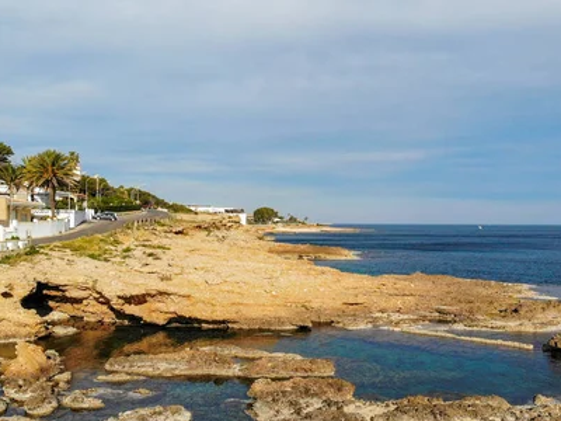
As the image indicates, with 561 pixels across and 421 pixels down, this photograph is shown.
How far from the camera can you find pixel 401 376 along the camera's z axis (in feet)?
99.3

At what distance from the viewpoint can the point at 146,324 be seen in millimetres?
43417

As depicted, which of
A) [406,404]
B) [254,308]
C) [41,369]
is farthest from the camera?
[254,308]

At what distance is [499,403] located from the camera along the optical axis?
24.2 m

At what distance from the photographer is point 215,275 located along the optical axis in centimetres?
4446

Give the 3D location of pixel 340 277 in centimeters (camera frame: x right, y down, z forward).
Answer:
(486, 544, 4943)

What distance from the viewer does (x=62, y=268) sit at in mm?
44228

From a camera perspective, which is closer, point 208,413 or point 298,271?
point 208,413

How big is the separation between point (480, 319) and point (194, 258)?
2392 cm

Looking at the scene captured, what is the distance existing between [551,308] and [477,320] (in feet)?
23.4

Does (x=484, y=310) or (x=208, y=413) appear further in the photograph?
(x=484, y=310)

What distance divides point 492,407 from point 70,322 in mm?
30245

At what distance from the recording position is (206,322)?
4271 centimetres

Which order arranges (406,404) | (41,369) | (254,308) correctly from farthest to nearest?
(254,308)
(41,369)
(406,404)

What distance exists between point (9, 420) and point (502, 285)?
2003 inches

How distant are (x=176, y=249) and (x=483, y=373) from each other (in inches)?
1474

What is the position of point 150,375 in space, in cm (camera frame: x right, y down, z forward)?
(-638, 813, 3016)

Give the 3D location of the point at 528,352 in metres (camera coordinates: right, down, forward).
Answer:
(14.71, 8.48, 35.66)

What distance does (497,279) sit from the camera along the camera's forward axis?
247ft

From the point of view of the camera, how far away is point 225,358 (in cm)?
3188

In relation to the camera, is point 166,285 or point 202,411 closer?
point 202,411

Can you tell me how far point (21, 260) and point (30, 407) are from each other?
22.8 metres

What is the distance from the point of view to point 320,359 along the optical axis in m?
31.0
